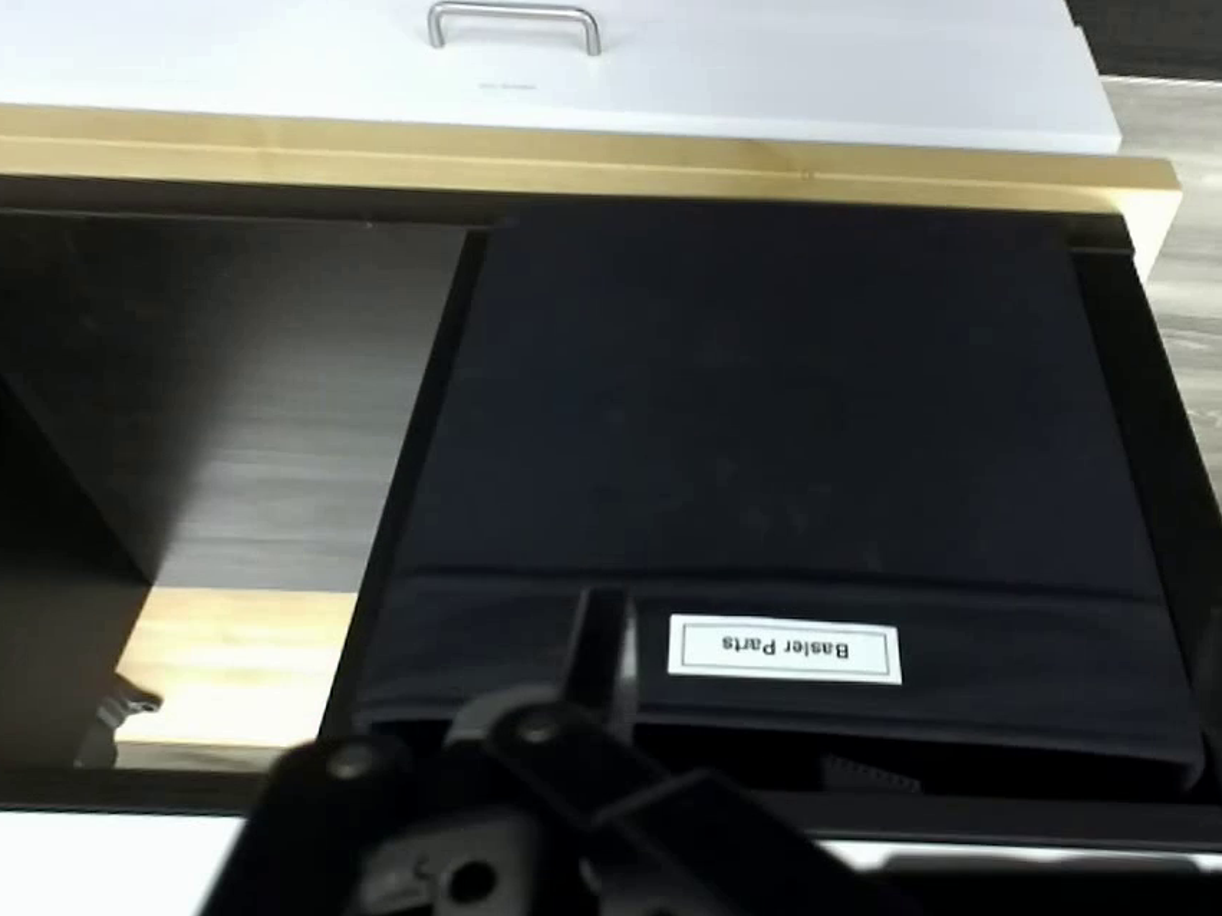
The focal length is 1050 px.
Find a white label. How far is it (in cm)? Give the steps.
Position in the image: (787, 649)
Endpoints: (669, 643), (899, 655)
Apparent span = √((899 − 669)² + (655 − 643)²) = 230 px
Actual span ≈ 8.9 cm
Depth = focal length × actual span ÷ apparent span = 1050 × 8.9 ÷ 230 = 40.6 cm
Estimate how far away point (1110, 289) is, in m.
0.593
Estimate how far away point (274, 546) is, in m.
0.882
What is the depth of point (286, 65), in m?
0.687
